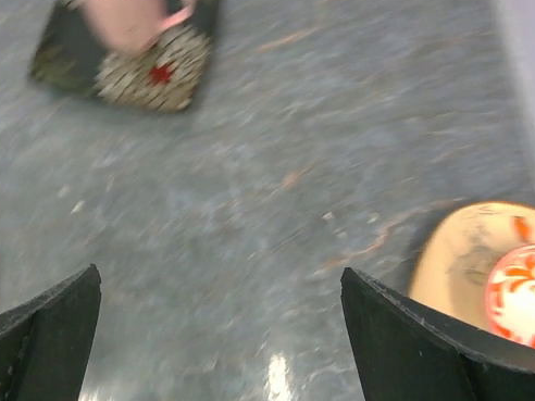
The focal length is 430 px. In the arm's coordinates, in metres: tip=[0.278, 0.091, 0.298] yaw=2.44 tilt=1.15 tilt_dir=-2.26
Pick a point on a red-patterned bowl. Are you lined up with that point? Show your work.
Red-patterned bowl: at (530, 288)
Spot straight below the gripper: (233, 321)
Offset right in the picture ≈ 0.277 m
Offset up in the picture ≈ 0.025 m
Picture right, in the arm's axes = (cos(yaw), sin(yaw)) = (cos(2.44), sin(2.44)) = (-0.764, 0.645)
Picture up, in the arm's axes = (-sin(yaw), cos(yaw)) = (-0.645, -0.764)
Move = offset right × picture right + offset up × picture up = 0.277 × (-0.764, 0.645) + 0.025 × (-0.645, -0.764) = (-0.228, 0.160) m
New position = tip + move = (0.278, 0.091) + (-0.228, 0.160) = (0.050, 0.251) m
Distance to move = √((-0.228)² + 0.160²) = 0.279 m
Lined up (within 0.02 m)? 0.279 ≥ 0.02, so no
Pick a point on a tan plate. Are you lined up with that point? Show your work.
Tan plate: at (474, 237)
Spot straight below the gripper: (233, 321)
Offset right in the picture ≈ 0.244 m
Offset up in the picture ≈ 0.080 m
Picture right, in the arm's axes = (cos(yaw), sin(yaw)) = (cos(2.44), sin(2.44)) = (-0.764, 0.645)
Picture up, in the arm's axes = (-sin(yaw), cos(yaw)) = (-0.645, -0.764)
Move = offset right × picture right + offset up × picture up = 0.244 × (-0.764, 0.645) + 0.080 × (-0.645, -0.764) = (-0.238, 0.096) m
New position = tip + move = (0.278, 0.091) + (-0.238, 0.096) = (0.040, 0.187) m
Distance to move = √((-0.238)² + 0.096²) = 0.257 m
Lined up (within 0.02 m)? 0.257 ≥ 0.02, so no
